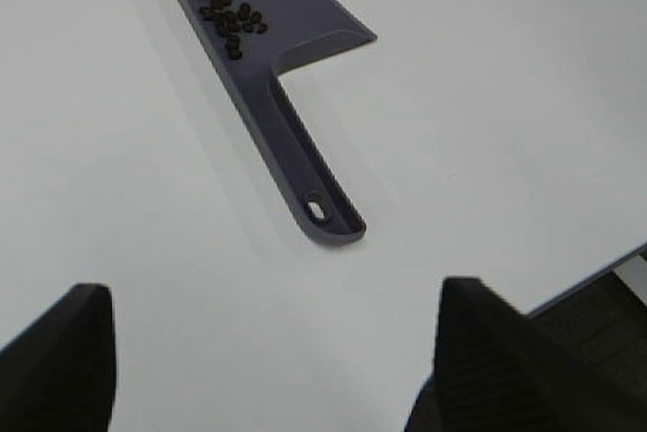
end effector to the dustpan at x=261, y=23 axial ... 32 centimeters
